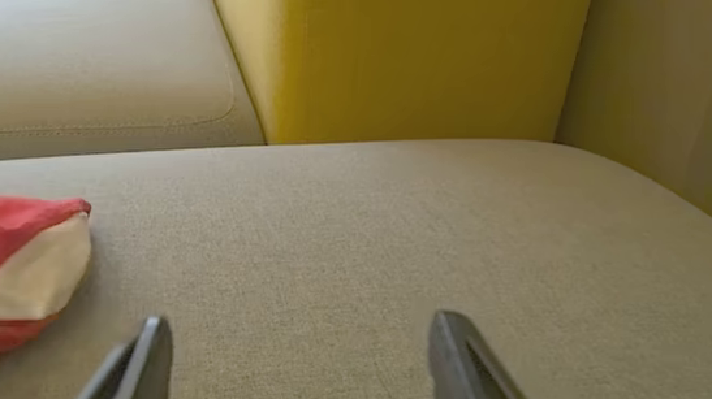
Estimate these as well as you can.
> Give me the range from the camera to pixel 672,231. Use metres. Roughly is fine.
I'd say 0.45 m.
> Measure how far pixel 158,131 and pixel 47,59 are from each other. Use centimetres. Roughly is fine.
I'd say 19 cm.
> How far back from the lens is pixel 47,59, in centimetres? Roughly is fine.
I'd estimate 75 cm.
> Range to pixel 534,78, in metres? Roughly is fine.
0.70 m, roughly.
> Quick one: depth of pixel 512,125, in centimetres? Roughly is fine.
About 72 cm from the camera.
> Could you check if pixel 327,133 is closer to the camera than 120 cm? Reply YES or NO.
YES
